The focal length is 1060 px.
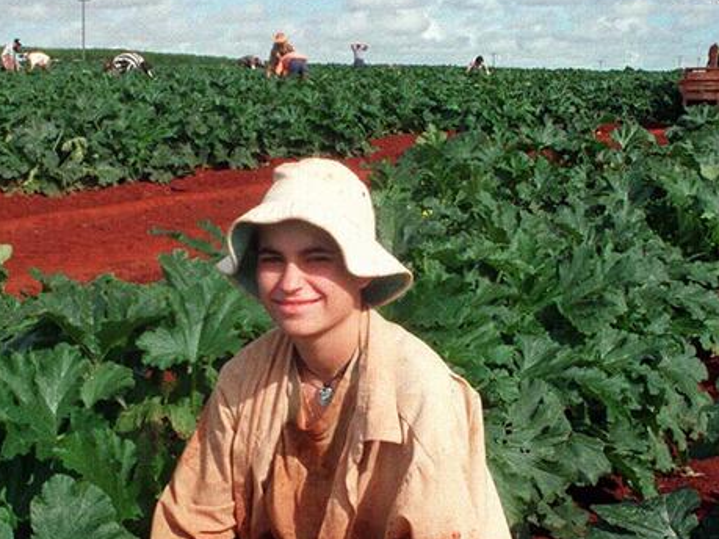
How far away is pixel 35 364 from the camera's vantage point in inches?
117

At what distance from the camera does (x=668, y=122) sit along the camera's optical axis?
32.5 meters

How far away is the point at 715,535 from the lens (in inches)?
134

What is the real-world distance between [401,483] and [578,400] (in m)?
2.21

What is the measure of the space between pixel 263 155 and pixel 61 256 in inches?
337

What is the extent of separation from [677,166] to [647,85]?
37.2 metres

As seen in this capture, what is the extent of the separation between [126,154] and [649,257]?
1154 centimetres

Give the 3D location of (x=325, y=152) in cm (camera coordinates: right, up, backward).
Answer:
(-73, 226, -2101)

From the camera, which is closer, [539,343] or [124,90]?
[539,343]

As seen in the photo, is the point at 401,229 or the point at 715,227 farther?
the point at 715,227

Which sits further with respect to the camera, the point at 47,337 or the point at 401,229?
the point at 401,229

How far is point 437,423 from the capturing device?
2.65 meters

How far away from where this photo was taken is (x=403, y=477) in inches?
106

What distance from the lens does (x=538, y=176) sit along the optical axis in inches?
353

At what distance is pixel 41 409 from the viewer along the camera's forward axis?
289 centimetres

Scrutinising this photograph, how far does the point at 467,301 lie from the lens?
414 cm

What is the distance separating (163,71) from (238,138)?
48.9 ft

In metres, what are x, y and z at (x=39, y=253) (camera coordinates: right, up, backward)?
(-3.51, 0.19, -11.37)

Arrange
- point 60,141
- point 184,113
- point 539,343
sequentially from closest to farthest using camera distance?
1. point 539,343
2. point 60,141
3. point 184,113

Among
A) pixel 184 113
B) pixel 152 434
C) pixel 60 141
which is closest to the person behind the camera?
pixel 152 434

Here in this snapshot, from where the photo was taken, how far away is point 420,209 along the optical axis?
7.69m

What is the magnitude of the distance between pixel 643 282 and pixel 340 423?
2.95 meters

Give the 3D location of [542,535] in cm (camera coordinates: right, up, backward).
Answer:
(81, -119, -484)
